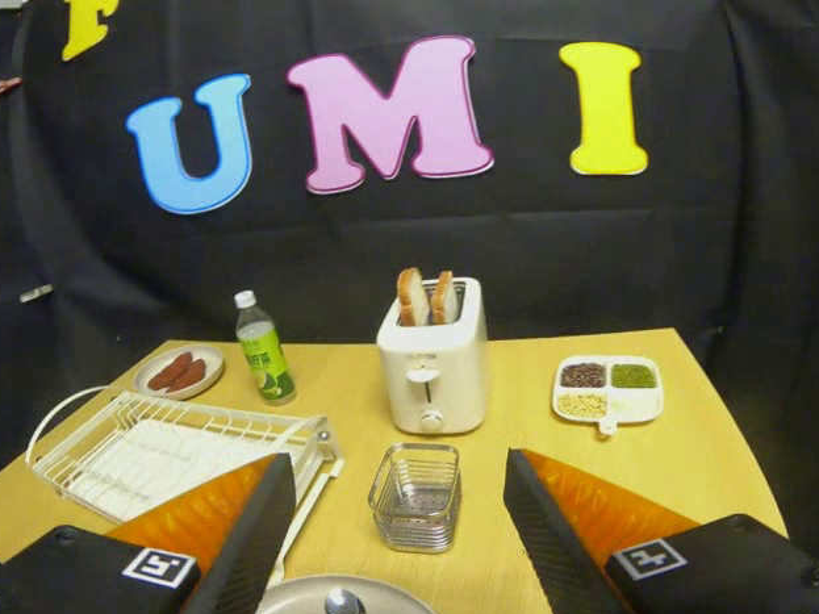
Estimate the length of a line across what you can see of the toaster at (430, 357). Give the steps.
Actual size ≈ 12.1 cm
Edge pixels: (381, 361), (484, 353)
Size in the image = √((484 - 381)² + (361 - 353)²) = 103 px
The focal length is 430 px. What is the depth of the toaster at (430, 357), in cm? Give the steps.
Depth = focal length × actual size / size in the image = 430 × 12.1 / 103 = 50.5 cm
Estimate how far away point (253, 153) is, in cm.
77.2
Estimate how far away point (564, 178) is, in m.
0.729
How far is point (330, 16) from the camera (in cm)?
65.3
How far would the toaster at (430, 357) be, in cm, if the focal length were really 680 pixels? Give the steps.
Depth = focal length × actual size / size in the image = 680 × 12.1 / 103 = 79.9 cm
